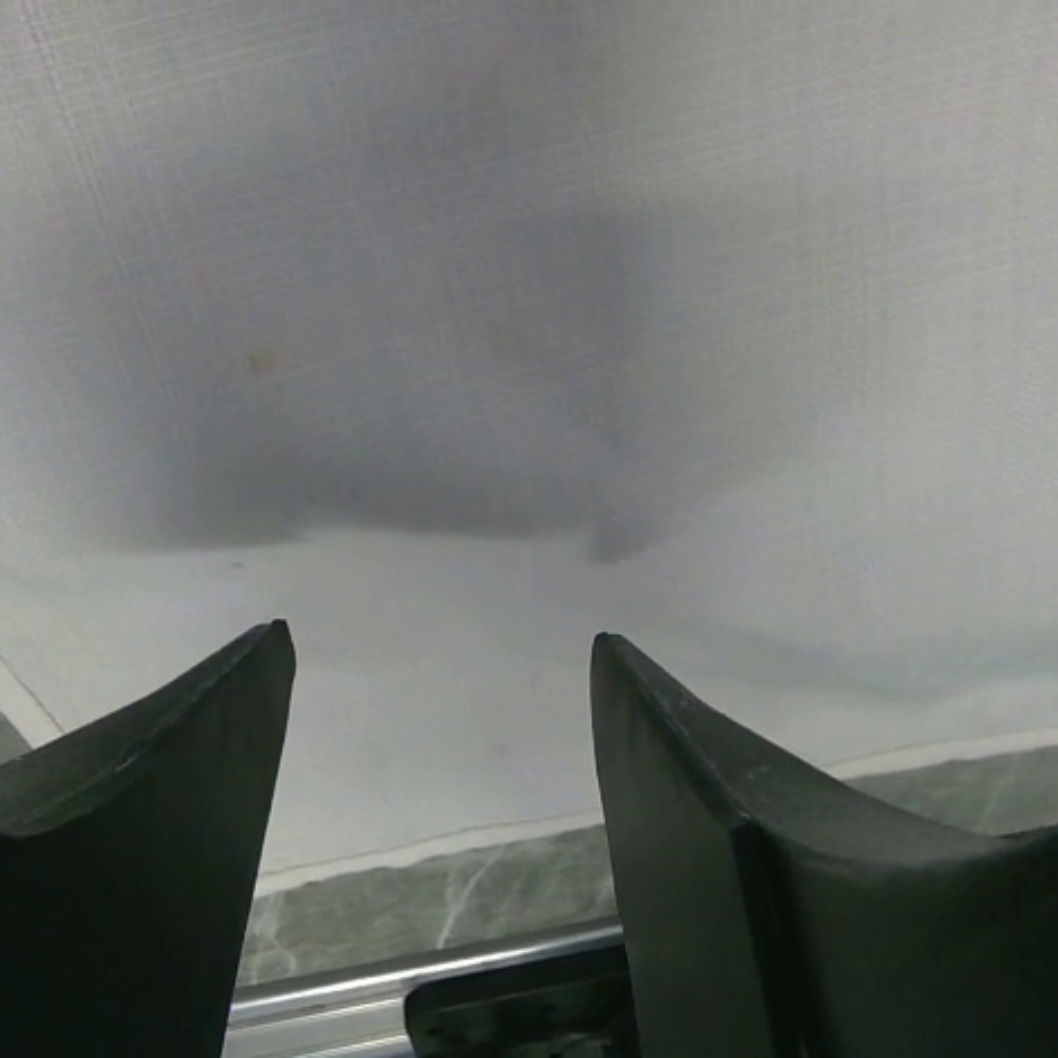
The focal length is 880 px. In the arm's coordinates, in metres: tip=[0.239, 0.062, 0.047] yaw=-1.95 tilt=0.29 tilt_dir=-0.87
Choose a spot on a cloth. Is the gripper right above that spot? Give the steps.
Cloth: pixel (460, 337)
Spot straight below the gripper: (420, 516)
Offset right in the picture ≈ 0.008 m
Offset up in the picture ≈ 0.040 m
Picture right, in the arm's axes = (cos(yaw), sin(yaw)) = (cos(-1.95), sin(-1.95)) = (-0.370, -0.929)
Picture up, in the arm's axes = (-sin(yaw), cos(yaw)) = (0.929, -0.370)
Move = offset right × picture right + offset up × picture up = 0.008 × (-0.370, -0.929) + 0.040 × (0.929, -0.370) = (0.034, -0.022) m
Goal = tip + move = (0.239, 0.062) + (0.034, -0.022) = (0.273, 0.040) m
Distance to move = √(0.034² + (-0.022)²) = 0.040 m
Lined up (within 0.02 m)? 0.040 ≥ 0.02, so no
